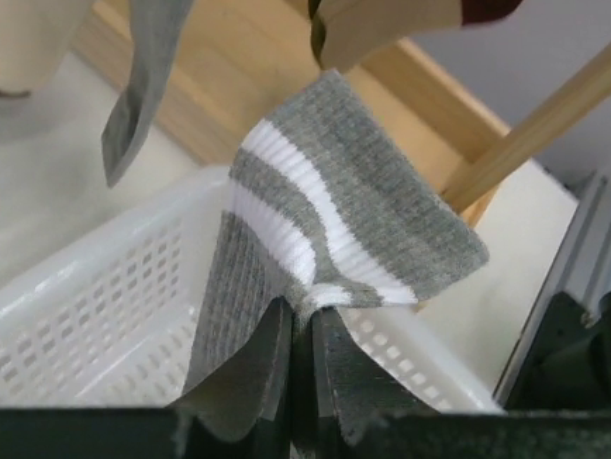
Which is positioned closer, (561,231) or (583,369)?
(583,369)

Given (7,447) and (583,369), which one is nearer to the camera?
(7,447)

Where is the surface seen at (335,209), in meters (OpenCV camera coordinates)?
(0.008, -0.006, 0.157)

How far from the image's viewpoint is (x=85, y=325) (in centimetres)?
28.0

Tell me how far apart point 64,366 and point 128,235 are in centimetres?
8.2

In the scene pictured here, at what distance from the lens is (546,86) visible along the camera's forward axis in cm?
62.6

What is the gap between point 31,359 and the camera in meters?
0.259

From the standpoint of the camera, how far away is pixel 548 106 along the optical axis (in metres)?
0.381

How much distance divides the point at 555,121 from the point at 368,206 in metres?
0.270

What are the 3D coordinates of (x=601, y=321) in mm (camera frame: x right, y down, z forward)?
(203, 63, 375)

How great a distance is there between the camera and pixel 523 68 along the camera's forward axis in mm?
627

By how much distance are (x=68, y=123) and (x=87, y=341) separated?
7.10 inches

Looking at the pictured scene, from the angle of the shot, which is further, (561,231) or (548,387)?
(561,231)

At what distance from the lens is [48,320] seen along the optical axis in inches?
9.90

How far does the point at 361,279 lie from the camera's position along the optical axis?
156 millimetres

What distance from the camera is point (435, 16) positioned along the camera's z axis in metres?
0.348

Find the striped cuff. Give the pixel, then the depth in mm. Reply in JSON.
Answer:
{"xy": [341, 218], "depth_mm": 156}

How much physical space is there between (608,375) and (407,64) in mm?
314
